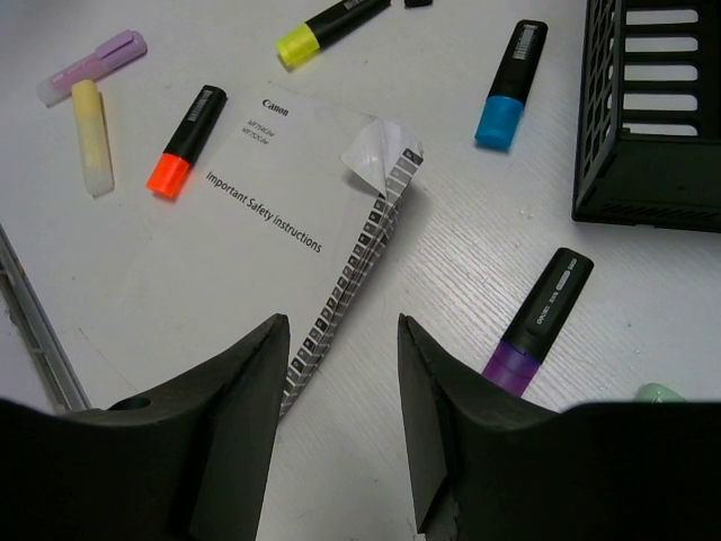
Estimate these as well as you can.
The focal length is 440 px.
**Question:** would 11 cm of forward travel leave the gripper short of the white booklet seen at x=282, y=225
**Answer:** Yes

**Question:** Left or right: where is the blue highlighter seen at x=504, y=104 relative to the jaws?
**Answer:** right

**Question:** Is the gripper to the left of the pale yellow pen seen at x=86, y=96 in the image?
**Answer:** No

**Question:** Which is closer to the hand's fingertips, the purple highlighter seen at x=530, y=337 or the lilac pen seen at x=124, y=47?
**Answer:** The purple highlighter.

**Question:** distance camera the pale yellow pen seen at x=86, y=96
Report lengths in centimetres. No need to be exact.
**Answer:** Close to 41 cm.

**Question:** From the wrist camera, does the orange highlighter seen at x=181, y=152 show up left or right of the gripper?
**Answer:** For the orange highlighter seen at x=181, y=152, it's left.

**Question:** Where does the white booklet sit laterally compared with the fingertips (centimetres)? No need to be exact.
**Answer:** Best guess: 5 cm to the left.

